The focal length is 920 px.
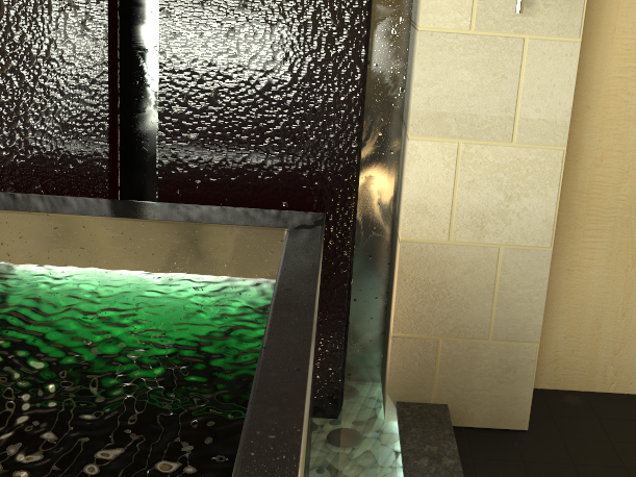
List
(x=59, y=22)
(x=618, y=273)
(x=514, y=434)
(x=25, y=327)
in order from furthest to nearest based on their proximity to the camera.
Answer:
(x=618, y=273) → (x=514, y=434) → (x=59, y=22) → (x=25, y=327)

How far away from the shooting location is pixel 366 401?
9.99 ft

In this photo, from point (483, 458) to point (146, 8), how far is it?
1717 millimetres

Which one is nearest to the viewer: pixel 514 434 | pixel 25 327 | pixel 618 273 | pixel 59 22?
pixel 25 327

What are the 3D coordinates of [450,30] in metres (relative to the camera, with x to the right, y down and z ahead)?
(0.37, -0.58, 2.57)

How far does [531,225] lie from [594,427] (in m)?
0.75

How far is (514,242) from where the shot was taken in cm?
275

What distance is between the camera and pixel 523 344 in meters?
2.84

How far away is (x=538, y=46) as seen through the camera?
8.46 ft

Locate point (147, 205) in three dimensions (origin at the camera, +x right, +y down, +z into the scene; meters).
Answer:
(-0.45, -0.09, 2.44)

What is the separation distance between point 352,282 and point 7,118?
1.20m

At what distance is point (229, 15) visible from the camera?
102 inches

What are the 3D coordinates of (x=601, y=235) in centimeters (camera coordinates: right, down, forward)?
(95, -1, 307)

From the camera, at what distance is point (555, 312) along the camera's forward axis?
3.15m

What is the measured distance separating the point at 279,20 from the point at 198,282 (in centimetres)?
83

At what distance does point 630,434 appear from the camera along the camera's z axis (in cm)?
294

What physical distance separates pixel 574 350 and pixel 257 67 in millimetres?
1489

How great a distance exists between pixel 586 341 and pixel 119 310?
1798 mm

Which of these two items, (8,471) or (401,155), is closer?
(8,471)

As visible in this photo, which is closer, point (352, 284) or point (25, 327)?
point (25, 327)

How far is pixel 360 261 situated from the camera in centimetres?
310

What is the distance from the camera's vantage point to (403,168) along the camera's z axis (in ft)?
9.22

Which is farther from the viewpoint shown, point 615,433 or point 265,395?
point 615,433
